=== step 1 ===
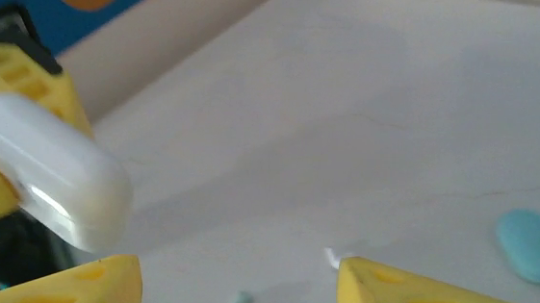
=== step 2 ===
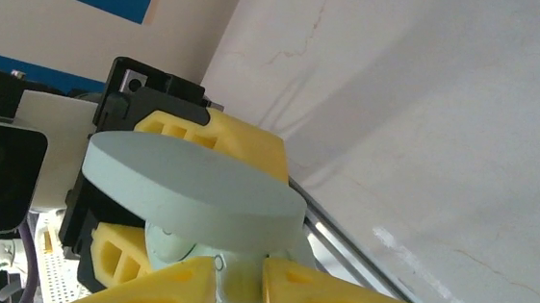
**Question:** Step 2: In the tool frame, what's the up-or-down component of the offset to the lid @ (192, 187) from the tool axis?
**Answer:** up: 2.9 cm

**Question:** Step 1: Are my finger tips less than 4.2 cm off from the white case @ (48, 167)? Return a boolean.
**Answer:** false

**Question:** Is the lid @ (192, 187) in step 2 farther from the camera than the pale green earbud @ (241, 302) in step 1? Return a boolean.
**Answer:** false

